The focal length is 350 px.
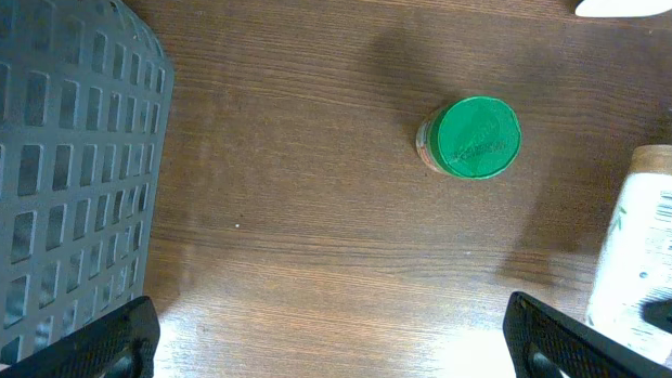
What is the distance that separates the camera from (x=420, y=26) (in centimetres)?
35.0

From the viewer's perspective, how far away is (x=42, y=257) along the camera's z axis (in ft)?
0.68

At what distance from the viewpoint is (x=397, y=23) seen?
0.35 metres

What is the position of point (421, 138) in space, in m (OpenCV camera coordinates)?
(0.081, -0.049, 0.338)

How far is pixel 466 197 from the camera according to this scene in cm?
36.6

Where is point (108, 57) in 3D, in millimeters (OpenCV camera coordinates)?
(-153, -88, 234)

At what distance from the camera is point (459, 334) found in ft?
1.25

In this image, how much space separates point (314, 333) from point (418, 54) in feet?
1.02

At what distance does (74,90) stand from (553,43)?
1.341ft

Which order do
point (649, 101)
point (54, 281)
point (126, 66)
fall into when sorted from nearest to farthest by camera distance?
point (54, 281), point (126, 66), point (649, 101)

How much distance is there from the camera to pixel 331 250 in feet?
1.23

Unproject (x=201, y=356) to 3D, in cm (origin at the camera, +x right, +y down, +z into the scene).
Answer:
(-15.0, 18.7, 38.8)

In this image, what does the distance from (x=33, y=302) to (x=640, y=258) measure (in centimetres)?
43.8

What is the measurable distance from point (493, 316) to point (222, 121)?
354mm

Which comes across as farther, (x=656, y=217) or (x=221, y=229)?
(x=221, y=229)

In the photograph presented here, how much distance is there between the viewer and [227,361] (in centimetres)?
38.8

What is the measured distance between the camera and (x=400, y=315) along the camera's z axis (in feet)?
1.24

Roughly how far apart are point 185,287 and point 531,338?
0.37m

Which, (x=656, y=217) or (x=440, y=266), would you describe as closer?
(x=656, y=217)

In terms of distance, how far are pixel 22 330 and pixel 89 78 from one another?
0.507 feet

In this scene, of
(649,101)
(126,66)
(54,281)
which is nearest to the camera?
(54,281)

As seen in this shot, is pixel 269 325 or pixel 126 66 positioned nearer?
pixel 126 66

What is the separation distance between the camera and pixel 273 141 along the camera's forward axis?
1.193 ft
